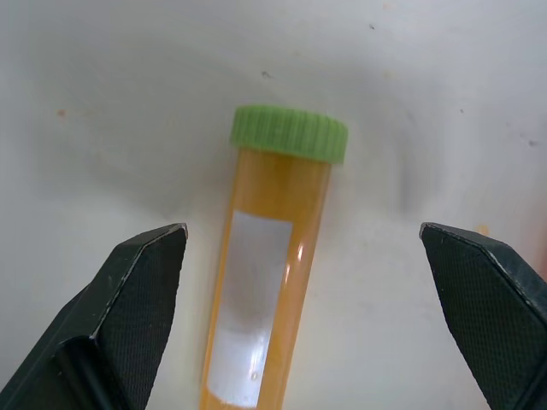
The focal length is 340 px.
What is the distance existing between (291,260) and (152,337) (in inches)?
1.93

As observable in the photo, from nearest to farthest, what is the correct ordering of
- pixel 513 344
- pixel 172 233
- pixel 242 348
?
pixel 513 344 → pixel 172 233 → pixel 242 348

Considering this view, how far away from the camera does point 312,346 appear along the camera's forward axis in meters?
0.13

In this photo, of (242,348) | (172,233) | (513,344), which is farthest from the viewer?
(242,348)

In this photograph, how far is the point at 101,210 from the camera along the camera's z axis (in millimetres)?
122

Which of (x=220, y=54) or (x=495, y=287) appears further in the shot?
(x=220, y=54)

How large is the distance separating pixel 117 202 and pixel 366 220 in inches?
3.56

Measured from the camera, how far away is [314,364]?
0.13m

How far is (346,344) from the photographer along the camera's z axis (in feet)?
0.41

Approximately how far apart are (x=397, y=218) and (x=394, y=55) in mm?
57

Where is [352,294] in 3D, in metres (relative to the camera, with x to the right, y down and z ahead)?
(0.029, 0.032, 0.125)

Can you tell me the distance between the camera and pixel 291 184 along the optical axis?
4.03 inches

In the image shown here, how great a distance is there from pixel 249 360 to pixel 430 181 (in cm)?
8.9

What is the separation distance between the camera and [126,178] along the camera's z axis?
0.395 ft

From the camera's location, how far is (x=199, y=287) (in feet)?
0.41

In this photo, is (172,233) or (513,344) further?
(172,233)

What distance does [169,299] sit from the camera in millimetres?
86

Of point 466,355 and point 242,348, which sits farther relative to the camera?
point 242,348

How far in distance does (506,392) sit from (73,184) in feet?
0.46

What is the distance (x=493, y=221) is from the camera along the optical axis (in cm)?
12.1

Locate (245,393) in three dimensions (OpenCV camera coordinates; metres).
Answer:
(-0.010, 0.064, 0.114)

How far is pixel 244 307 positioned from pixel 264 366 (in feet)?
0.08

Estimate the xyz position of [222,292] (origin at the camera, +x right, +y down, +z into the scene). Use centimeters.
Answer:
(-1.7, 2.9, 11.4)
